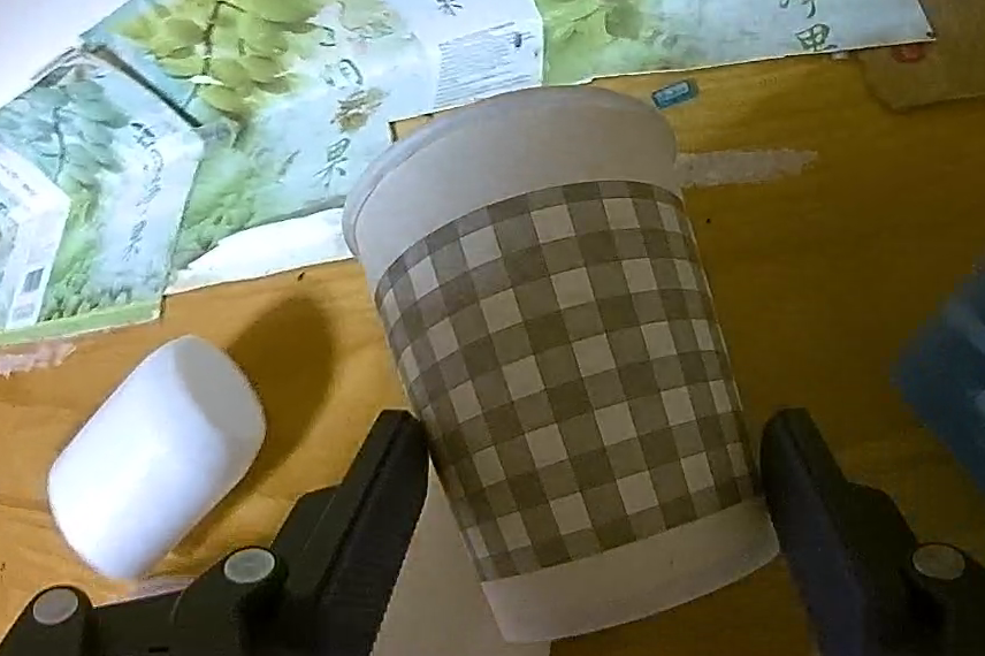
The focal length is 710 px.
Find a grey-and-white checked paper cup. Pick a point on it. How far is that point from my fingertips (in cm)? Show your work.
Where the fingertips would meet: pixel (602, 435), depth ≈ 12.9 cm
Grey-and-white checked paper cup: pixel (558, 349), depth ≈ 10.5 cm
Ahead = object depth − fingertip depth = 10.5 − 12.9 = -2.4 cm
Right of the fingertips ≈ -0.7 cm
Down from the fingertips ≈ -2.0 cm
Straight-line distance = √(ahead² + right² + down²) = √((-2.4)² + (-0.7)² + (-2.0)²) = 3.2 cm
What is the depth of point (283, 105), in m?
0.340
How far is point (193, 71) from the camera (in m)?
0.314
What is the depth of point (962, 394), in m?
0.131
